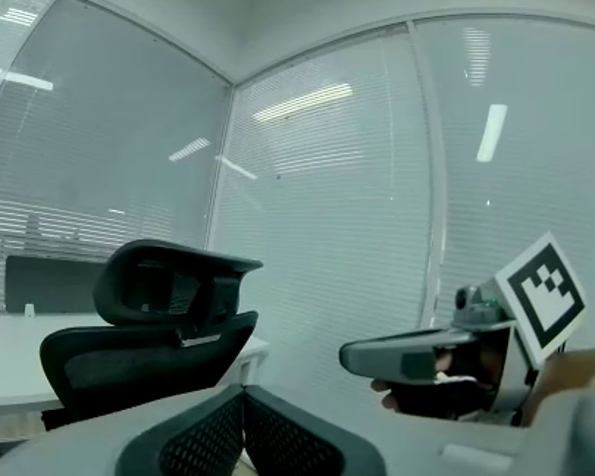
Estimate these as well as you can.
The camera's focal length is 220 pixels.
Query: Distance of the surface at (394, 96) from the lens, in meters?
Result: Roughly 0.967 m.
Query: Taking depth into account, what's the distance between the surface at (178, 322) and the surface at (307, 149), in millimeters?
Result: Close to 1020 mm.
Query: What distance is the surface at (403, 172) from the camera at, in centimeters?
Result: 88.3 cm, roughly.
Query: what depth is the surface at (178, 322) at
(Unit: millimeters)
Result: It's roughly 334 mm from the lens.
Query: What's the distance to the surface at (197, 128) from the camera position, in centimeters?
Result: Roughly 129.5 cm from the viewpoint.
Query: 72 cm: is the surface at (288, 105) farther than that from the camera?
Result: Yes
